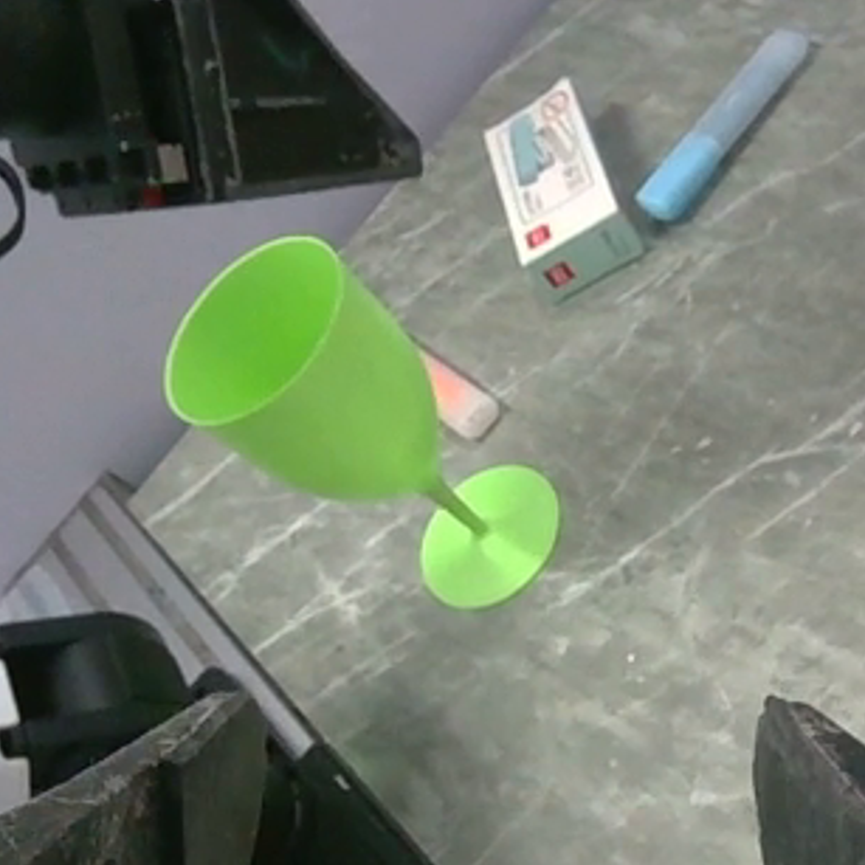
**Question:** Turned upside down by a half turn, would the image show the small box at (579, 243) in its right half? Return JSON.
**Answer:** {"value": "no"}

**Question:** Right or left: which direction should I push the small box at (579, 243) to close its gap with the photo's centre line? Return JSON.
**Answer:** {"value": "left"}

